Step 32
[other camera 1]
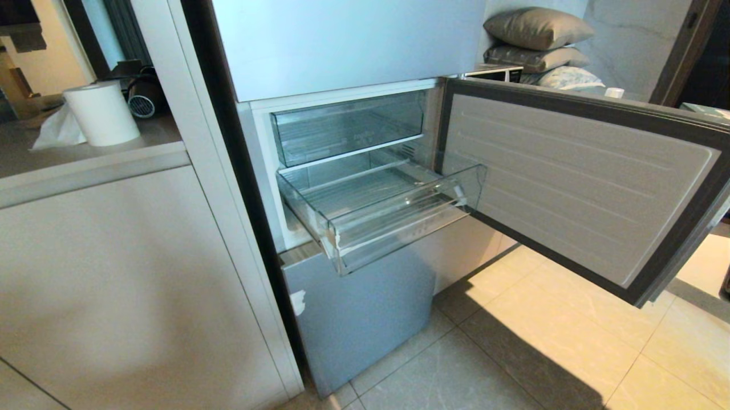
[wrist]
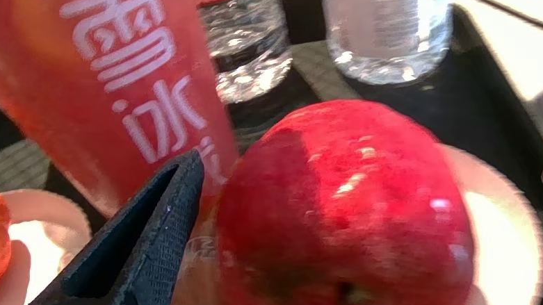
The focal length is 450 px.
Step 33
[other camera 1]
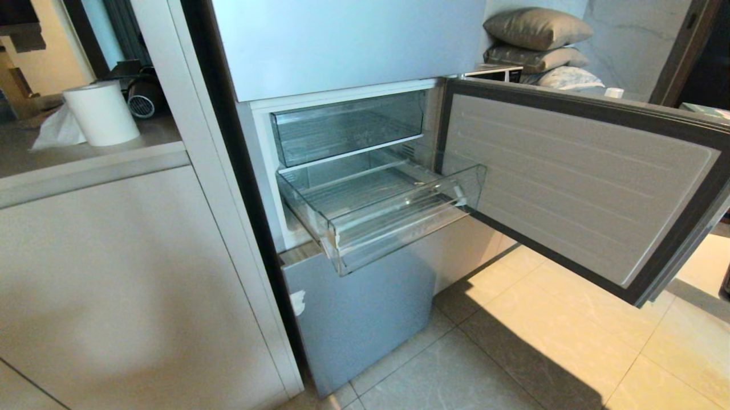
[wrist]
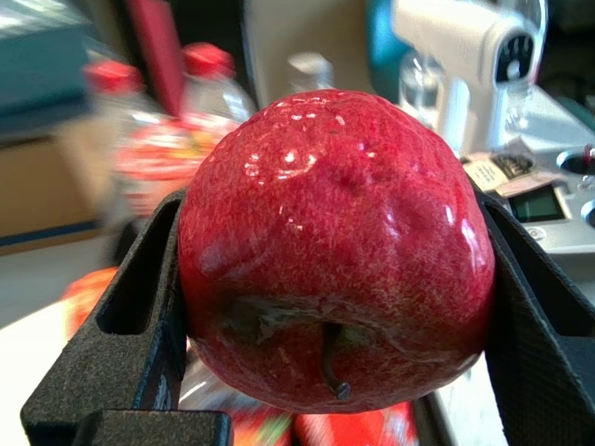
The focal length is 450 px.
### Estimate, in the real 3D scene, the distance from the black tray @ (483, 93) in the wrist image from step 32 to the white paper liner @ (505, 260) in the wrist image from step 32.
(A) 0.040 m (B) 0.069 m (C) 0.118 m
C

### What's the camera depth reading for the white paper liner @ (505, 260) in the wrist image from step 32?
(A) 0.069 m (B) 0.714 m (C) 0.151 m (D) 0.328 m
C

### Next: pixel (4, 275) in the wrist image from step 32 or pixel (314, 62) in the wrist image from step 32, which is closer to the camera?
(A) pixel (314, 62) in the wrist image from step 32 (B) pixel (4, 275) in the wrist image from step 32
B

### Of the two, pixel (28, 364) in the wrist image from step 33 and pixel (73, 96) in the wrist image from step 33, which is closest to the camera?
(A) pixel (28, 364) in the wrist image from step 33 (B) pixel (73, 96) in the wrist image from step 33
A

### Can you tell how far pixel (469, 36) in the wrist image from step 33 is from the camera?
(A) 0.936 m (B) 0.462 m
B

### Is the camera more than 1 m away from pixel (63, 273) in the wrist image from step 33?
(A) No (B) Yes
A

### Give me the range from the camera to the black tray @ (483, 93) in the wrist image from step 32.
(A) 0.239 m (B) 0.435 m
A

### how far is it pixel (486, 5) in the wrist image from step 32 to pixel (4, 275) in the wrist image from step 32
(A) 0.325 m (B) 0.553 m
A

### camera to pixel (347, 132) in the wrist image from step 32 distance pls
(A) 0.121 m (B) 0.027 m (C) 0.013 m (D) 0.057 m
A

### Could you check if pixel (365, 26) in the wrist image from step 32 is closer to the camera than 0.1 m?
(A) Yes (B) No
B

